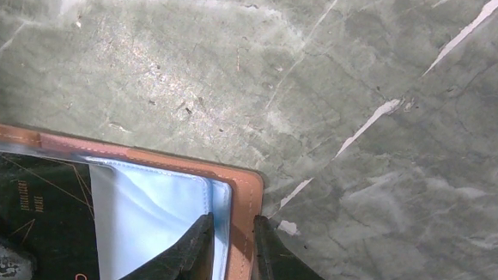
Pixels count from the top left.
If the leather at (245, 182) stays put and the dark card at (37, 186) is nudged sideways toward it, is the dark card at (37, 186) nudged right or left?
Right
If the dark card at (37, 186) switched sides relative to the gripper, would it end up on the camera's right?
Yes
